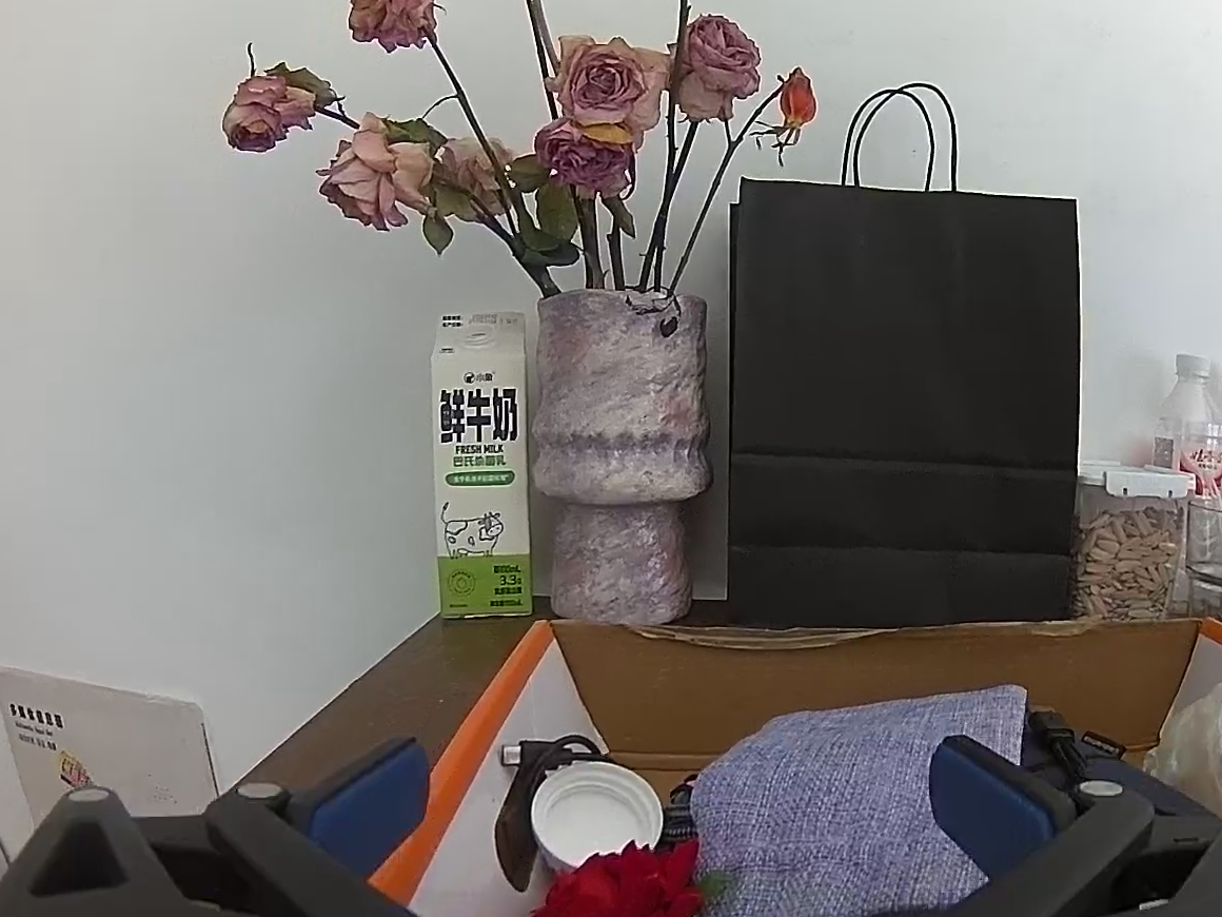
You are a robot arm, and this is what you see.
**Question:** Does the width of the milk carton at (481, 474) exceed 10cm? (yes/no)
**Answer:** No.

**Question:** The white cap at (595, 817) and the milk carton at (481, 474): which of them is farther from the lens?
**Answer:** milk carton

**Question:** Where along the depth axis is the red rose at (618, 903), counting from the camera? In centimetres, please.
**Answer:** 18.6

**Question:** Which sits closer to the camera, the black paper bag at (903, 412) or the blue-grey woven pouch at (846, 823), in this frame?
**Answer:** blue-grey woven pouch

